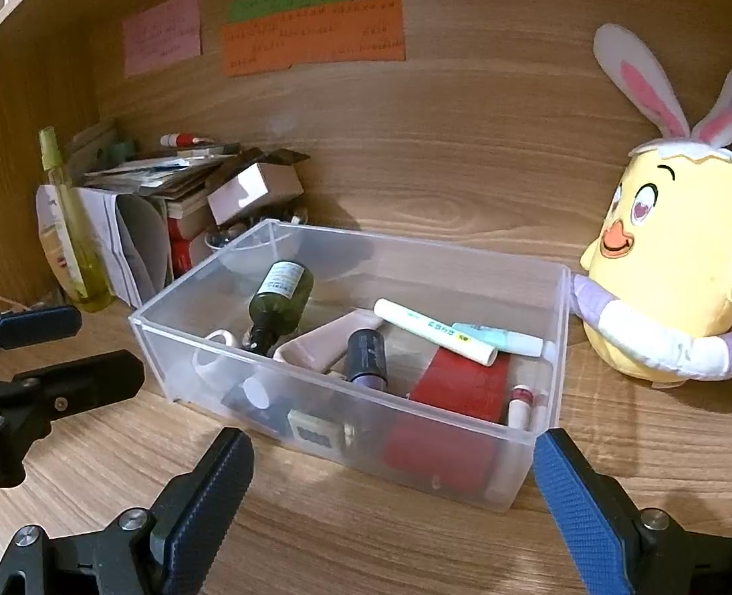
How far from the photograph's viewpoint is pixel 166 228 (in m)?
0.394

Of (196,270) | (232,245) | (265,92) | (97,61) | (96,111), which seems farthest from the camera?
(96,111)

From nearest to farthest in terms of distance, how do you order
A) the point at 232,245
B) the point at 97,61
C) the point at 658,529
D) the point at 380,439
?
1. the point at 658,529
2. the point at 380,439
3. the point at 232,245
4. the point at 97,61

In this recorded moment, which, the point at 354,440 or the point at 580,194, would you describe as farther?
the point at 580,194

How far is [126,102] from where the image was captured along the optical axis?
0.465m

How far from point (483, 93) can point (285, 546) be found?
0.372m

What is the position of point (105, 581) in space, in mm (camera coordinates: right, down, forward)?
(-49, 50, 51)

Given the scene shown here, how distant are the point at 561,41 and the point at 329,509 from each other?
15.32 inches

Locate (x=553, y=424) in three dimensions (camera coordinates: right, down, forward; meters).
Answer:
(0.078, 0.052, 0.154)

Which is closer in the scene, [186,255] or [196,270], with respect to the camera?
[196,270]

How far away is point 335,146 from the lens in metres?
0.404

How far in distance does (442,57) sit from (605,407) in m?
0.318

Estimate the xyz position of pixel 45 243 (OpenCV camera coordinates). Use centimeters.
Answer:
(-38.5, -7.2, 38.2)

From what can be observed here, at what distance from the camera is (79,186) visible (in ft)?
1.207

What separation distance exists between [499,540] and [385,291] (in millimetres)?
217

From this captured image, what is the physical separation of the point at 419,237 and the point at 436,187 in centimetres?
5.7

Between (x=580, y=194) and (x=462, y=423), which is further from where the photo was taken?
(x=580, y=194)

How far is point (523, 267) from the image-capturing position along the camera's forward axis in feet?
0.921

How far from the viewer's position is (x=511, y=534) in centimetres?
18.1

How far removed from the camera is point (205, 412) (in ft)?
0.900

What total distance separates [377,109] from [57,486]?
1.375 feet

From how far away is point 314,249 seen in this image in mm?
352

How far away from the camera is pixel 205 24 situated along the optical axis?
1.221ft
